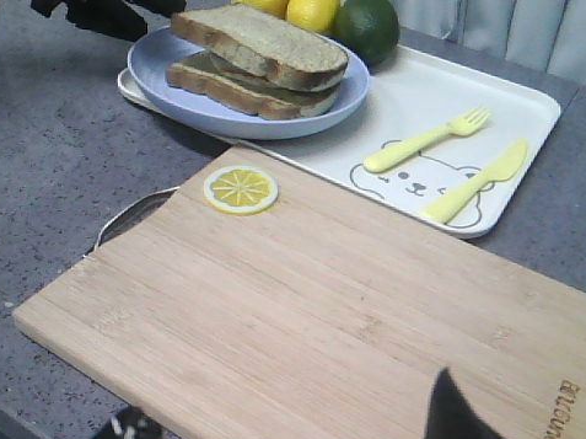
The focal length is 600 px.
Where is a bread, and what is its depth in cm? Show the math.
Position in the image: (195, 74)
Opposite edges: (169, 67), (327, 109)
Apparent size = sqrt((327 - 169)^2 + (109 - 67)^2) = 163 px
True size ≈ 15.2 cm
Depth = focal length * true size / apparent size = 600 * 15.2 / 163 = 56.0 cm
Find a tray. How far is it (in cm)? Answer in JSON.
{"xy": [419, 91], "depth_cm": 63.0}
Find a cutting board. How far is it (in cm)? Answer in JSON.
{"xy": [285, 335], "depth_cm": 37.4}
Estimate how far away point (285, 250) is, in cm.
42.8
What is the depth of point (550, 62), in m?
0.69
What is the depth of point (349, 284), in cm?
40.9
